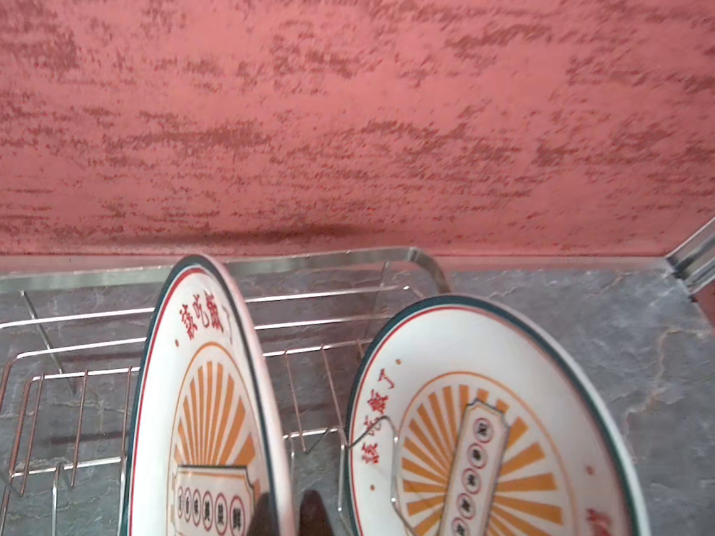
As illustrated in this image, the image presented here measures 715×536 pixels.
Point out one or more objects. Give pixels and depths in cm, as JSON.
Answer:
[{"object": "gripped plate", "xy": [204, 422], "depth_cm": 15.1}]

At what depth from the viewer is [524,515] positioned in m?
0.20

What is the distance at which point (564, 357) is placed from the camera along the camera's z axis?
18.6 cm

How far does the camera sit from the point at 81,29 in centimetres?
23.8

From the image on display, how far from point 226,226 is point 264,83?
0.472 feet

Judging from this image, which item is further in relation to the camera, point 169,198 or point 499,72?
point 169,198

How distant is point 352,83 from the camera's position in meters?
0.31

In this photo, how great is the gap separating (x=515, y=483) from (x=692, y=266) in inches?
18.19

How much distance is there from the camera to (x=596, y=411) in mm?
173

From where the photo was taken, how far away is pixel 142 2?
236 millimetres

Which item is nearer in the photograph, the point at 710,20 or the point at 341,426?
the point at 341,426

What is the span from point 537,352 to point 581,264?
1.123ft

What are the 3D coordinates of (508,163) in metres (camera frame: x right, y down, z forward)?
(0.126, -0.084, 0.400)

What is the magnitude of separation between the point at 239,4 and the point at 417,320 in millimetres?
208

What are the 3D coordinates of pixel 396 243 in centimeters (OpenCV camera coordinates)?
(3.7, -2.3, 45.7)

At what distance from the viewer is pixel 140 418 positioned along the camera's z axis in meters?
0.19

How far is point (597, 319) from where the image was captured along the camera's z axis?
45.4 cm

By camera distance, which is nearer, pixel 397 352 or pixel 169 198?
pixel 397 352
